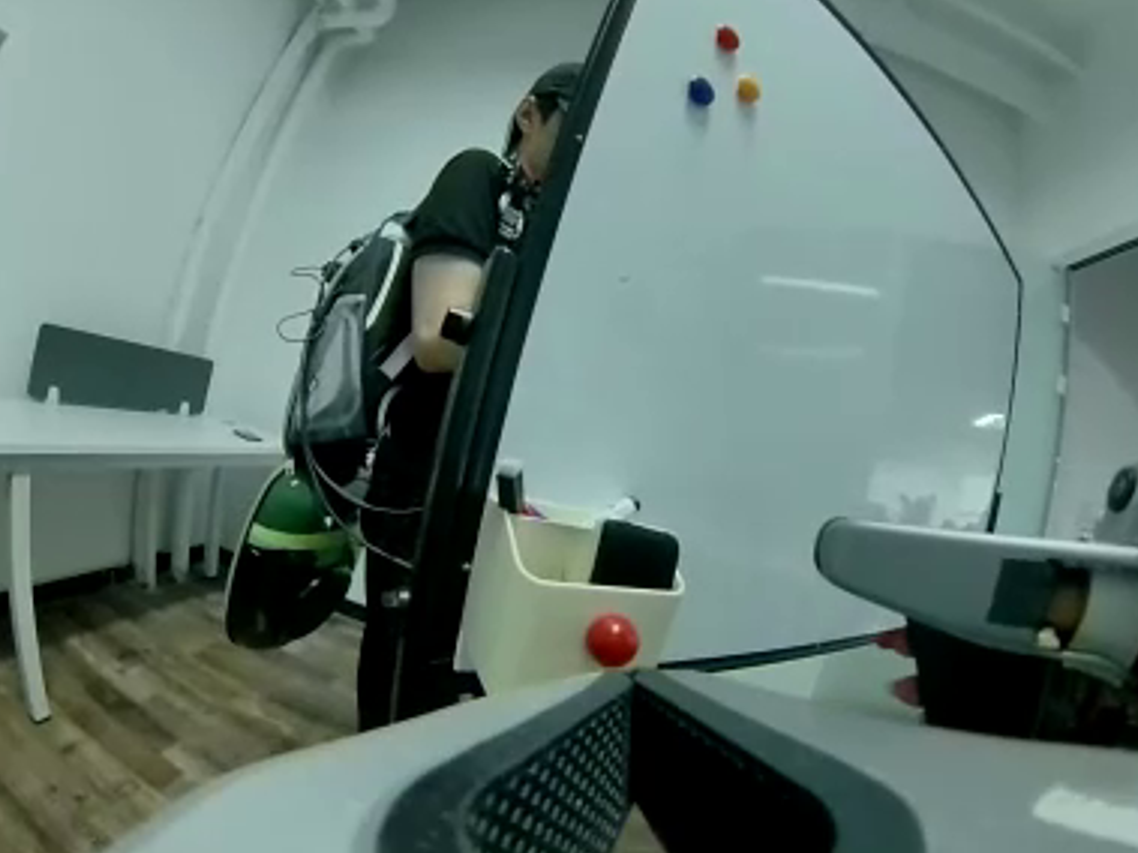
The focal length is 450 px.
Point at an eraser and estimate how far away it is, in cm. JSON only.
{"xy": [635, 557], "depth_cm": 28.6}
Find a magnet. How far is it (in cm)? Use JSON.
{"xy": [608, 641], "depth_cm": 24.3}
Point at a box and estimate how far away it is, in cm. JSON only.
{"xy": [523, 605], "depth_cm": 23.8}
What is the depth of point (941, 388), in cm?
67.0
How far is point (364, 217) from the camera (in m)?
1.74
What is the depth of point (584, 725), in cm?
8.3
